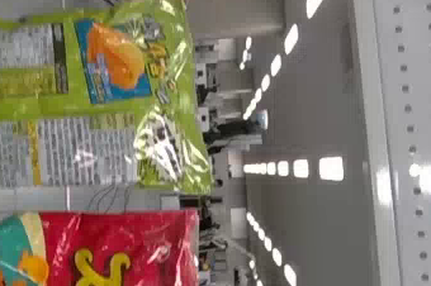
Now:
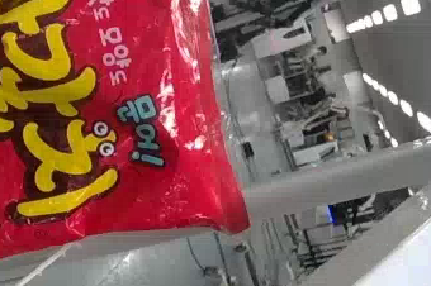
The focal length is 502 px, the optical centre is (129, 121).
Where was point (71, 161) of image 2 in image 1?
out of view
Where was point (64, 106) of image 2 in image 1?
out of view
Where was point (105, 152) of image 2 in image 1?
out of view
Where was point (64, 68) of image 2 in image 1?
out of view
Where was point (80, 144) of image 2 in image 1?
out of view
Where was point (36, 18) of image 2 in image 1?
out of view
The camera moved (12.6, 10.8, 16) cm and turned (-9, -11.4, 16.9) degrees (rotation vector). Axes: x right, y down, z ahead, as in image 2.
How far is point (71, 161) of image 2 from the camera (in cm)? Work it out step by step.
Same point in image 1: out of view, so can't triangulate
Depth ≈ 20.5 cm
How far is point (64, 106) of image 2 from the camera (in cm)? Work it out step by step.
Same point in image 1: out of view, so can't triangulate
Depth ≈ 20.5 cm
